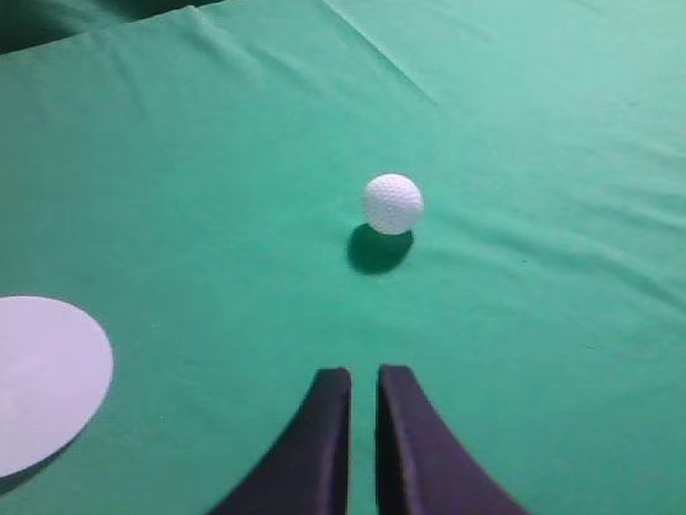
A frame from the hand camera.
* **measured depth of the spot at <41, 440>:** 32.5 cm
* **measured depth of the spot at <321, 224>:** 43.2 cm
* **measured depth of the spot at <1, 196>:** 47.1 cm
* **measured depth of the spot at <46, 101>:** 56.0 cm
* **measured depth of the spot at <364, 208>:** 40.7 cm
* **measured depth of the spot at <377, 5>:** 66.3 cm
